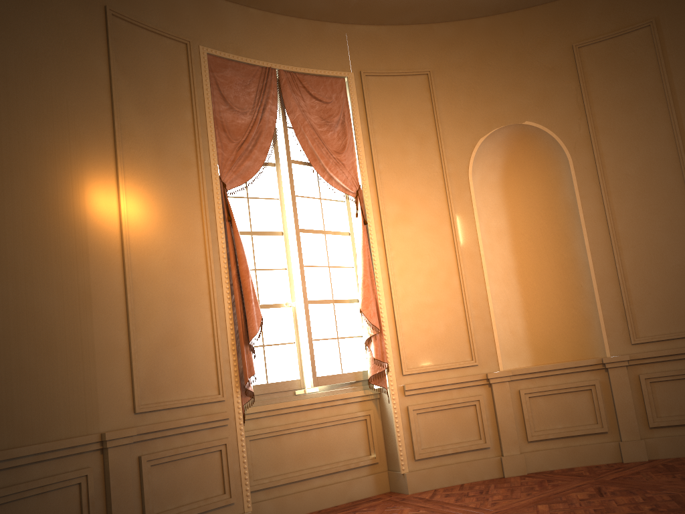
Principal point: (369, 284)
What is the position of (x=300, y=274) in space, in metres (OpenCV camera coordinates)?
(-0.58, -0.09, 4.97)

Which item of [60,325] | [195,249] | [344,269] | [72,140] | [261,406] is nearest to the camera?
[60,325]

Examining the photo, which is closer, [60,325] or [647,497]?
[60,325]

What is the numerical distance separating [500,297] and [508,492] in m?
1.88

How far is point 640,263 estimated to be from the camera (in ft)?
17.0

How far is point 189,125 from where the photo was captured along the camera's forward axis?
4526mm

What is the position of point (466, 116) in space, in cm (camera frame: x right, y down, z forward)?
(91, -159, 561)

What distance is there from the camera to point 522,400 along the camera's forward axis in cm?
519

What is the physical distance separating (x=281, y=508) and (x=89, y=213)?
2.58 m

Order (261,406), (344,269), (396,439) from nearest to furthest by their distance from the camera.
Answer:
(261,406)
(396,439)
(344,269)

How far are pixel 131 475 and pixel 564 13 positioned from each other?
536 cm

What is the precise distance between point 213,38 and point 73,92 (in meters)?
1.44

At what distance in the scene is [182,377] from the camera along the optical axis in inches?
160

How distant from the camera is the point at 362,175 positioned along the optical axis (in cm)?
531

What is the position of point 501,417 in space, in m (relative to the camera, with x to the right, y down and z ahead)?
(1.14, 1.16, 5.14)

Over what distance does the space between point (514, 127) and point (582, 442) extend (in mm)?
2946

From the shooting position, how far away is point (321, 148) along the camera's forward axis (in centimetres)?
522

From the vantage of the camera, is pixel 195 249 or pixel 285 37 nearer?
pixel 195 249

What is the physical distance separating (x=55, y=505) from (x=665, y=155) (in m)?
5.24

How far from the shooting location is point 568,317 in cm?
563

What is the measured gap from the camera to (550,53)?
560 cm

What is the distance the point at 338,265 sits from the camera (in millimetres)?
5279

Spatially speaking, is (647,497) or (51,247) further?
(647,497)
